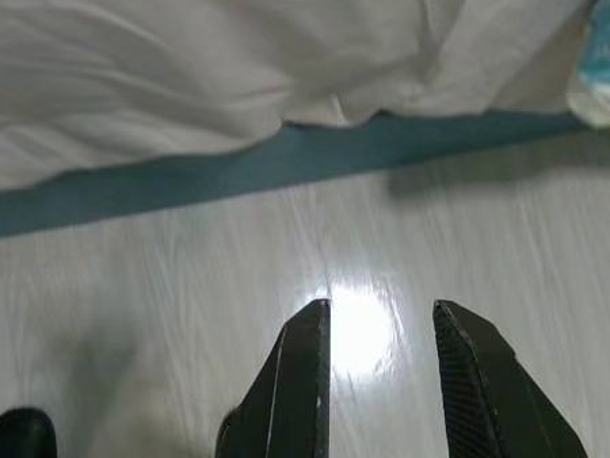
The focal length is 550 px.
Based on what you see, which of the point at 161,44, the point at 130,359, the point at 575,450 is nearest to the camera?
the point at 575,450

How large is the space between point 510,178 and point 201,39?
0.512 meters

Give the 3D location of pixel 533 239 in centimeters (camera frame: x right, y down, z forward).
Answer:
(30.6, 1.3, 70.6)

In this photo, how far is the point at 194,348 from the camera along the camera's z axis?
648mm

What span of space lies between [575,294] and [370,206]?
29.8cm

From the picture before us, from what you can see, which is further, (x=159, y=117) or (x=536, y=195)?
(x=536, y=195)

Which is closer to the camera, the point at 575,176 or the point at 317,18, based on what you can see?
the point at 317,18

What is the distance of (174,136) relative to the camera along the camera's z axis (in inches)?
17.02

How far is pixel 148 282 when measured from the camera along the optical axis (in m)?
0.659

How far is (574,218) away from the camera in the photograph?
2.359ft

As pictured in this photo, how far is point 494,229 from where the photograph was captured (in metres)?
0.704

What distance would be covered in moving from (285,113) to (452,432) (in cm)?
38.8

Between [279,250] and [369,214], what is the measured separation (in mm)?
124

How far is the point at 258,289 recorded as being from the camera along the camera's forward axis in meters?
0.669

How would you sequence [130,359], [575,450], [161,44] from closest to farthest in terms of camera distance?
[575,450] → [161,44] → [130,359]

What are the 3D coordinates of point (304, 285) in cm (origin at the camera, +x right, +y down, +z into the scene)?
(0.0, 7.0, 67.3)

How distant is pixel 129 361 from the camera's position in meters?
0.638

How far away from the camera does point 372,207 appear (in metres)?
0.699

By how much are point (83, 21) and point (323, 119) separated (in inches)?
8.36

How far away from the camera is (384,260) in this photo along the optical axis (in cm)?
68.6

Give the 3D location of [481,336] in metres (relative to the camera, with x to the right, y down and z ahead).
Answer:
(0.030, 0.018, 0.089)

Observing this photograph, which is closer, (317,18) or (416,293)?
(317,18)

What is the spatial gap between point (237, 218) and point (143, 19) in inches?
15.01
